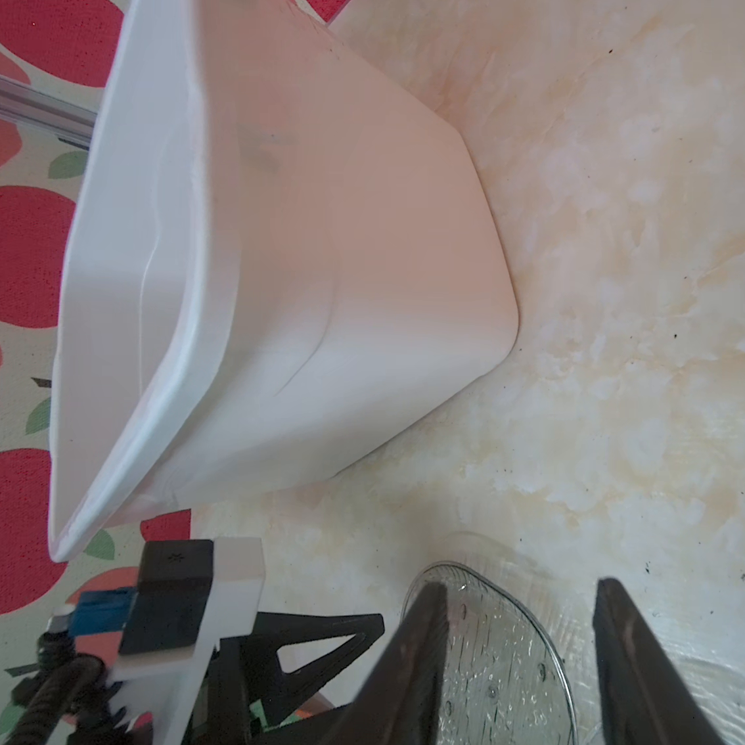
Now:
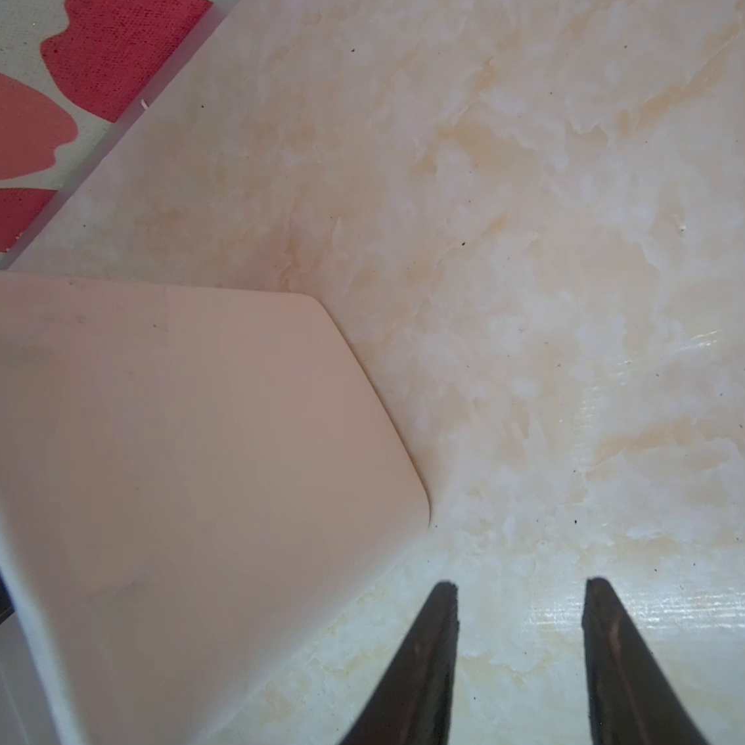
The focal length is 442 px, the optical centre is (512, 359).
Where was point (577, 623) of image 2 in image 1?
[654, 455]
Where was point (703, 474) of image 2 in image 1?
out of view
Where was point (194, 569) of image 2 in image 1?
[313, 188]
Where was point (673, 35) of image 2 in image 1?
out of view
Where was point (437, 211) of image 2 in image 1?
[589, 25]
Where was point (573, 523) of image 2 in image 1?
[672, 337]
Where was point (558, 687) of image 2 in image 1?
[616, 530]
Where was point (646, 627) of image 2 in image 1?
[739, 459]
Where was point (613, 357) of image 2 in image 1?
out of view
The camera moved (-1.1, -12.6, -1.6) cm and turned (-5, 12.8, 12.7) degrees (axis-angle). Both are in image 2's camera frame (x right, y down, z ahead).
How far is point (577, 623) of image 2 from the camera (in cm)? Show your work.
Match in image 1: (654, 455)
Lens distortion: small, but non-square pixels can throw off triangulation
Depth by eye ≈ 25.0 cm
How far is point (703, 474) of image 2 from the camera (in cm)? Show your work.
Match in image 1: out of view, so can't triangulate
Depth by eye ≈ 21.2 cm
